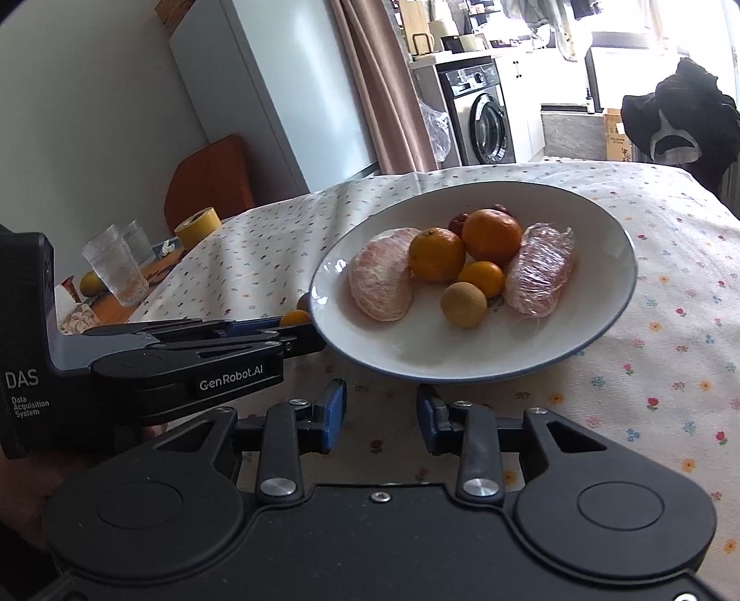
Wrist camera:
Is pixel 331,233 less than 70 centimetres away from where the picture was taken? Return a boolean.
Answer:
True
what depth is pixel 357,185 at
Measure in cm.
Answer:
Roughly 45.1 centimetres.
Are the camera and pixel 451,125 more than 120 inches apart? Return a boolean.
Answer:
False
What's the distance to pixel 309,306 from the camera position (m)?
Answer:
Roughly 0.201 metres.
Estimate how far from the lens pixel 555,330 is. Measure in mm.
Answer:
Roughly 168 millimetres.
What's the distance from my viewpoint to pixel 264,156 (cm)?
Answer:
Roughly 99.9 centimetres.
